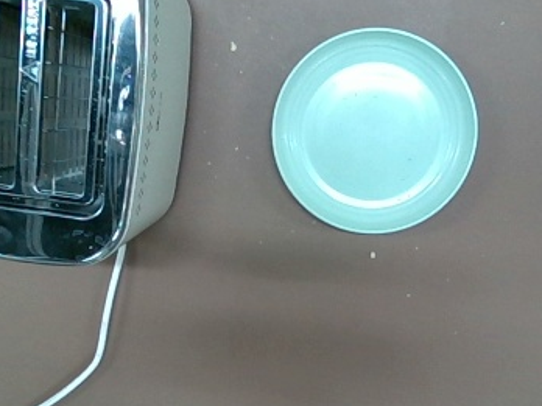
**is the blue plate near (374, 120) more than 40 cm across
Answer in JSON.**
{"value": false}

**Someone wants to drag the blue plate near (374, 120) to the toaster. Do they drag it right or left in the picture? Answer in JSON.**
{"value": "left"}

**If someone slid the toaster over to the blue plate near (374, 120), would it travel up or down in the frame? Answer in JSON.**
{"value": "down"}

